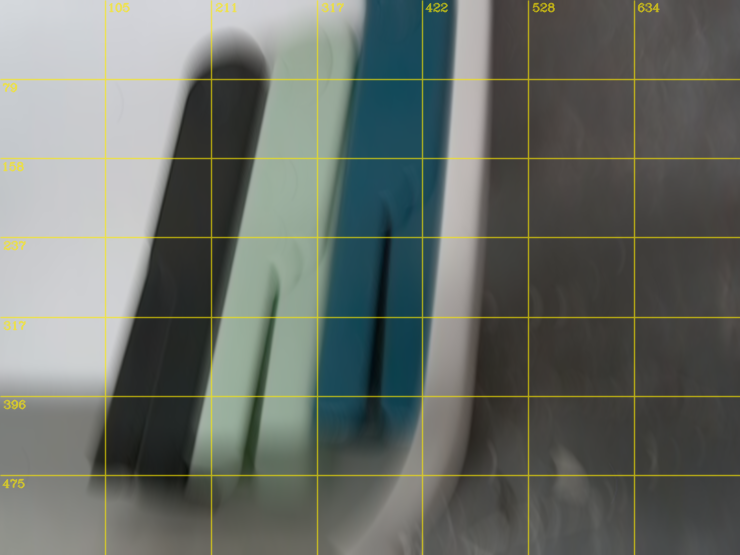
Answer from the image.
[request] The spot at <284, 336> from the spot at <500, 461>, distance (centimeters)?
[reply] ~7.1 cm
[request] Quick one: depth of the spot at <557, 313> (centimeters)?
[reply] ~20.2 cm
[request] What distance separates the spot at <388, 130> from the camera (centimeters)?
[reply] ~20.8 cm
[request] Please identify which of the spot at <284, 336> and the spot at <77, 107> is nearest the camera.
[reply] the spot at <284, 336>
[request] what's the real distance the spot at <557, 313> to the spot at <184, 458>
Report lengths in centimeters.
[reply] ~11.6 cm
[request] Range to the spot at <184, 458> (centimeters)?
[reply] ~19.9 cm
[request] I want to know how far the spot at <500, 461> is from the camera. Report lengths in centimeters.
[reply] ~19.5 cm
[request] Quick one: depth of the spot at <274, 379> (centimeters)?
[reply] ~19.9 cm
